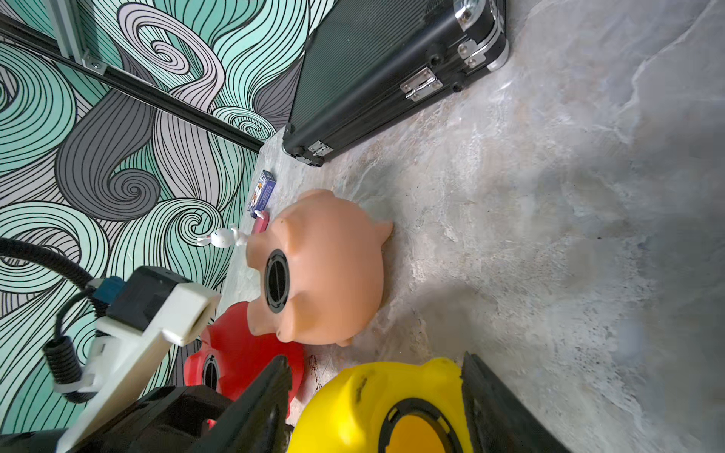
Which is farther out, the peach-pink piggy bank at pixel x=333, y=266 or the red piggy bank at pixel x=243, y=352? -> red piggy bank
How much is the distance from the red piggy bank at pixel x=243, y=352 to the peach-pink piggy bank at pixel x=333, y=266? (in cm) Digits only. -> 14.7
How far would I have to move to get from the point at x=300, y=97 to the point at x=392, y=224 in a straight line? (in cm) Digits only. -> 24.6
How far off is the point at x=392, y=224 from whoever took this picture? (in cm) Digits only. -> 24.6
